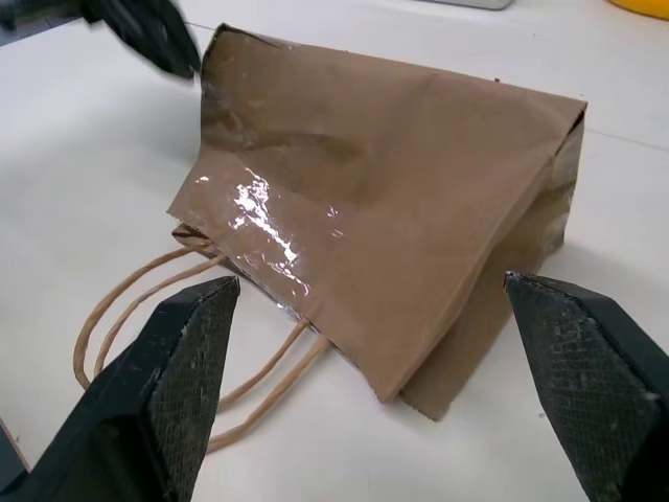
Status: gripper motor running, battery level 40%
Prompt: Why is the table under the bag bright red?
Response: It isn't red; the table is white.

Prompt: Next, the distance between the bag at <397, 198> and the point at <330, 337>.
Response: 7.4 centimeters.

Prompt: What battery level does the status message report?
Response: The status message reports a battery level of 40%.

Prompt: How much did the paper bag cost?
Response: Can't tell from the photo.

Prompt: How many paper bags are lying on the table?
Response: There is one paper bag on the table.

